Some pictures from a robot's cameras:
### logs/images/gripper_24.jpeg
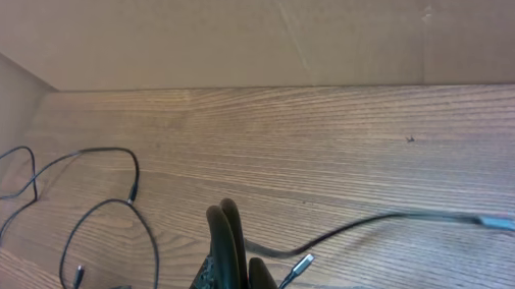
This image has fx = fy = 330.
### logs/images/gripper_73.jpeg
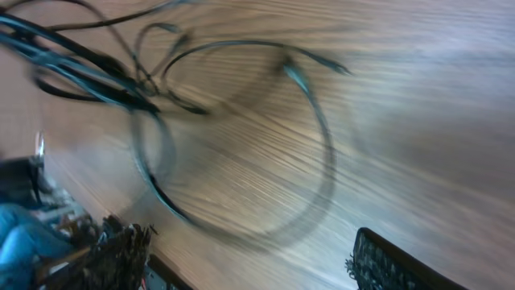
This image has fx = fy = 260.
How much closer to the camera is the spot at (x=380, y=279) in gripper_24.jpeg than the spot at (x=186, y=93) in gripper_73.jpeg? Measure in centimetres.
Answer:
6.6
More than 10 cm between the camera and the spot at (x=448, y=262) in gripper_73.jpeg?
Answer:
yes
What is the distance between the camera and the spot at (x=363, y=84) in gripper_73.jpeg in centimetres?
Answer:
27.2
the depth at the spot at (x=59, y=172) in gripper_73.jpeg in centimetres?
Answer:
78.7
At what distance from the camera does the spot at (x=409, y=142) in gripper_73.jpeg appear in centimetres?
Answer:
25.6
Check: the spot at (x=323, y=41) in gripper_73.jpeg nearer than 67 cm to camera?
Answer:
yes
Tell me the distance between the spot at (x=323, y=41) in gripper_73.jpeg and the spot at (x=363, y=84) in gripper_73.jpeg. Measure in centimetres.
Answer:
6.5
